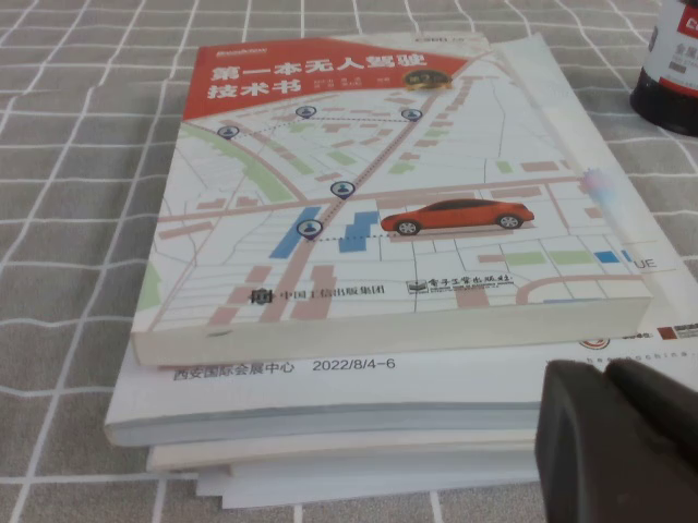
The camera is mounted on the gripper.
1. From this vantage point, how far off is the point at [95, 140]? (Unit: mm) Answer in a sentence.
In camera coordinates, the point at [95, 140] has a depth of 425 millimeters.
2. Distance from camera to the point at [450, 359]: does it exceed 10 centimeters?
Yes.
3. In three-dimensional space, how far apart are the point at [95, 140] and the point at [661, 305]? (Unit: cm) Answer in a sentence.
The 3D distance between the point at [95, 140] and the point at [661, 305] comes to 34.3 centimeters.
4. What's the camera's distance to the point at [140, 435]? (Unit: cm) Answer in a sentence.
In camera coordinates, the point at [140, 435] has a depth of 21.9 centimeters.
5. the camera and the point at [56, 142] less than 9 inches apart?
No.
